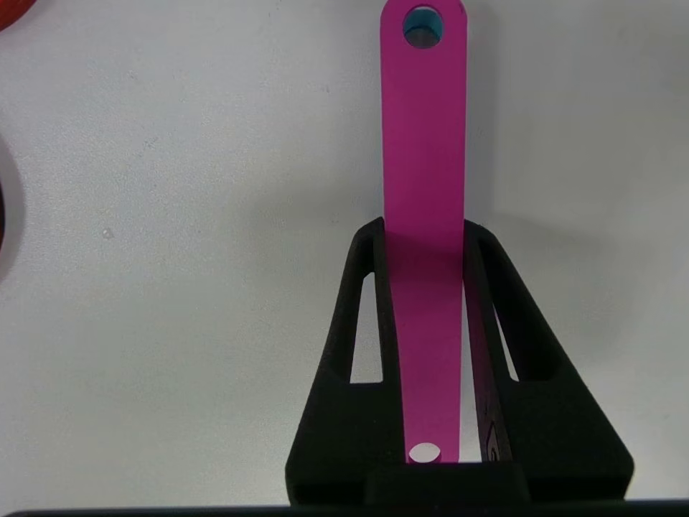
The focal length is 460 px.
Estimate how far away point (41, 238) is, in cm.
12.6
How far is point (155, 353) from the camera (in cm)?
13.6
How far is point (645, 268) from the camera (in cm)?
13.3
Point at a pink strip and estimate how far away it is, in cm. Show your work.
Position in the image: (424, 144)
Opposite edges: (385, 231), (463, 231)
Apparent size = 463 - 385 = 78 px
True size ~ 1.9 cm
Depth = focal length * true size / apparent size = 460 * 1.9 / 78 = 11.2 cm
